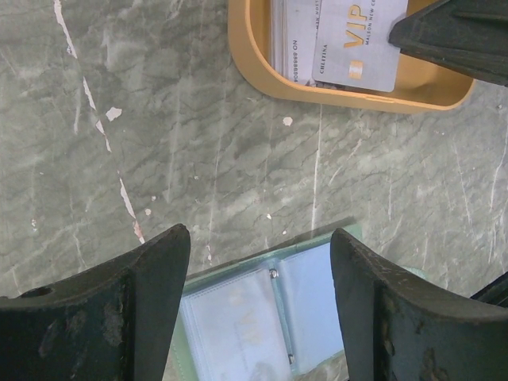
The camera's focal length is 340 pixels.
range to the mustard-yellow tray at (433, 89) from gripper tips - 221 mm
the pale grey credit card at (356, 55) side-to-side offset from the fingertips - right: 59 mm
the pale grey credit card at (356, 55) offset from fingertips along pointing direction - 126 mm
